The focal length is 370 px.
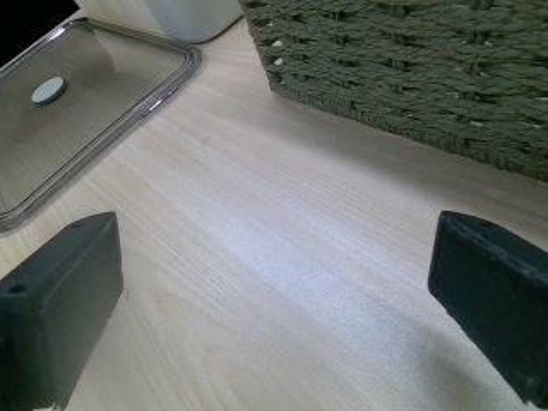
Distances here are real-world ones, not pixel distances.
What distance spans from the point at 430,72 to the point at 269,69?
97 millimetres

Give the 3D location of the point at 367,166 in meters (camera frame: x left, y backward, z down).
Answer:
(-0.042, -0.175, -0.018)

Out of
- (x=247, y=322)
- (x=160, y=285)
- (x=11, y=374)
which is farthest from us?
(x=160, y=285)

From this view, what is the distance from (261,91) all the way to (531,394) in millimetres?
204

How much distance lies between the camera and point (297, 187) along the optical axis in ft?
0.59

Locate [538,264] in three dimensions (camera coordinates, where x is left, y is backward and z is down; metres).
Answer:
(-0.048, -0.072, 0.011)

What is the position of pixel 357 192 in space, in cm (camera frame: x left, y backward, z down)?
(-3.6, -16.8, -0.6)

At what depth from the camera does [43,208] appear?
0.24m

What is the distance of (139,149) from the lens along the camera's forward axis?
0.24 meters

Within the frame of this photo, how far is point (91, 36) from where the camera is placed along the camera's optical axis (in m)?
0.40

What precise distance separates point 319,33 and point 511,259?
13.0cm

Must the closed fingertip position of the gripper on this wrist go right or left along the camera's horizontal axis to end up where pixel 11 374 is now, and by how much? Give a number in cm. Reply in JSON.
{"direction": "left", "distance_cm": 4.3}

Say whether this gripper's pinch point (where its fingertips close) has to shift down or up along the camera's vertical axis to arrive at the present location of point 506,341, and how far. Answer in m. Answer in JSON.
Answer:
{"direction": "down", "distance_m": 0.021}

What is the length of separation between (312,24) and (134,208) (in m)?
0.13

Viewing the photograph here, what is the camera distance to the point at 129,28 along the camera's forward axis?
0.37 m

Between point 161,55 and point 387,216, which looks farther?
point 161,55

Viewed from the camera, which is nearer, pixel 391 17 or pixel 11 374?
pixel 11 374

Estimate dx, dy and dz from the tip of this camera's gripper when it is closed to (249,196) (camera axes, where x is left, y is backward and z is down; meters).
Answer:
(0.012, -0.074, -0.011)

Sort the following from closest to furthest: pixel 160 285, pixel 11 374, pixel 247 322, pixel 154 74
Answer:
pixel 11 374 < pixel 247 322 < pixel 160 285 < pixel 154 74

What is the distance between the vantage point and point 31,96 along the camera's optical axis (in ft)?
1.12

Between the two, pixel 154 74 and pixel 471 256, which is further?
pixel 154 74

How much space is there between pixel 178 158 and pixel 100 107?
122mm

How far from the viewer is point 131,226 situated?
7.88 inches

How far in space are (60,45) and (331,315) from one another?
452 millimetres

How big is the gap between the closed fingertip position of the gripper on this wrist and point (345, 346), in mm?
53

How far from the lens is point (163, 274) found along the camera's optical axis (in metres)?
0.17

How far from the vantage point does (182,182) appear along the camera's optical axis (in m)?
0.21
